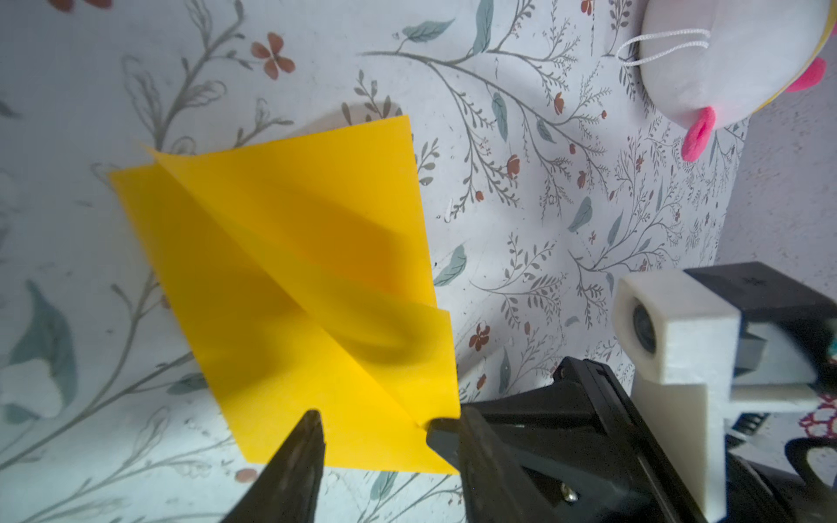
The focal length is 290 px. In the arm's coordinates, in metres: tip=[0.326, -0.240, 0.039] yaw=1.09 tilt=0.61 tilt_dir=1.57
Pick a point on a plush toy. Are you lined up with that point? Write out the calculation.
Plush toy: pixel (725, 53)
Going straight down, the gripper lands at: (348, 375)
Gap right in the image ≈ 0.218 m
Gap up in the image ≈ 0.143 m
Image right, in the arm's axes = (cos(yaw), sin(yaw)) = (cos(1.09), sin(1.09)) = (0.462, 0.887)
Image up, in the arm's axes = (-sin(yaw), cos(yaw)) = (-0.887, 0.462)
Move = gap right × image right + gap up × image up = 0.218 × (0.462, 0.887) + 0.143 × (-0.887, 0.462) = (-0.026, 0.259) m
New position = tip + move = (0.326, -0.240) + (-0.026, 0.259) = (0.300, 0.019) m
Distance to move = √((-0.026)² + 0.259²) = 0.260 m
Lined up (within 0.02 m)? 0.260 ≥ 0.02, so no
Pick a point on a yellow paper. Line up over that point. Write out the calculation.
Yellow paper: pixel (283, 236)
Going straight down, the gripper lands at: (348, 375)
Gap right in the image ≈ -0.021 m
Gap up in the image ≈ 0.056 m
Image right, in the arm's axes = (cos(yaw), sin(yaw)) = (cos(1.09), sin(1.09)) = (0.462, 0.887)
Image up, in the arm's axes = (-sin(yaw), cos(yaw)) = (-0.887, 0.462)
Move = gap right × image right + gap up × image up = -0.021 × (0.462, 0.887) + 0.056 × (-0.887, 0.462) = (-0.059, 0.007) m
New position = tip + move = (0.326, -0.240) + (-0.059, 0.007) = (0.267, -0.233) m
Distance to move = √((-0.059)² + 0.007²) = 0.059 m
Lined up before moving (within 0.02 m)? 0.059 ≥ 0.02, so no
